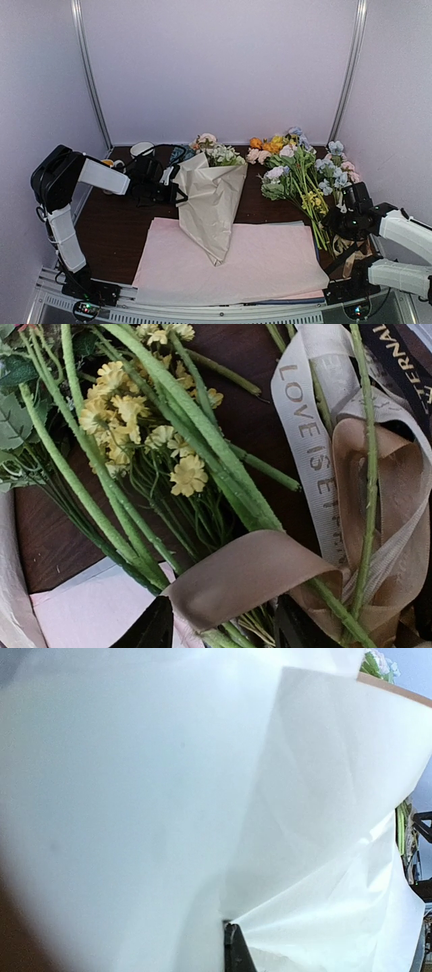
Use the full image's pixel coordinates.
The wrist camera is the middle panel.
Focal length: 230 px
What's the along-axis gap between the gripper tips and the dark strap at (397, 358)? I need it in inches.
1.4 inches along the approach axis.

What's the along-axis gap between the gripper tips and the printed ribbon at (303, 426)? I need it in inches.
1.7 inches along the approach axis.

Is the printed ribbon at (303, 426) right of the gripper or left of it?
Right, that's it.

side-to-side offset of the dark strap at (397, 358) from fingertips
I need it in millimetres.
Probably 89 millimetres right.

